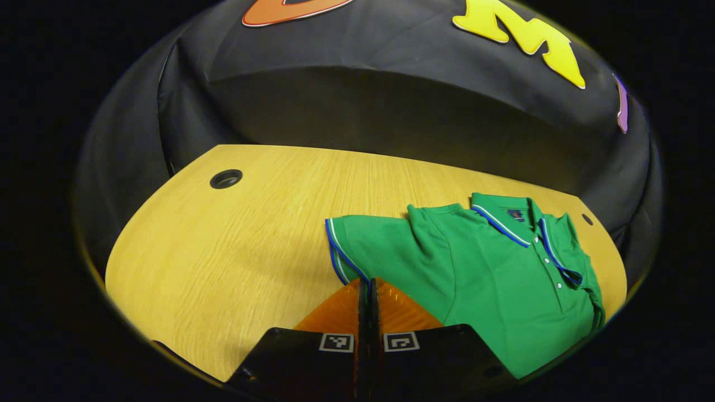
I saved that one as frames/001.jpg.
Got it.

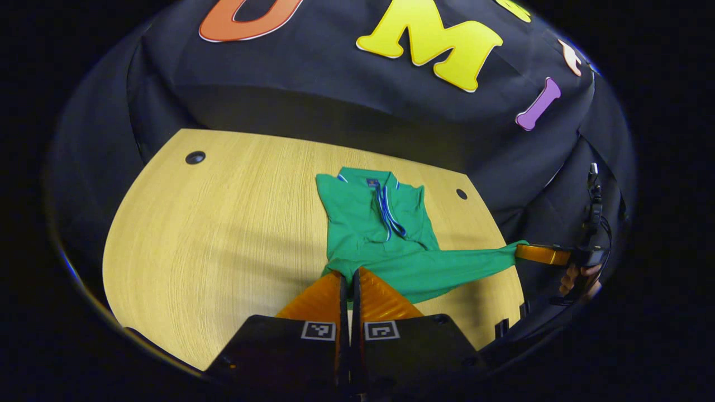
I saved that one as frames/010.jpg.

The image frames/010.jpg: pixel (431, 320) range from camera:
0.053 meters
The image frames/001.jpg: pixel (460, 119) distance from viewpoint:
0.247 meters
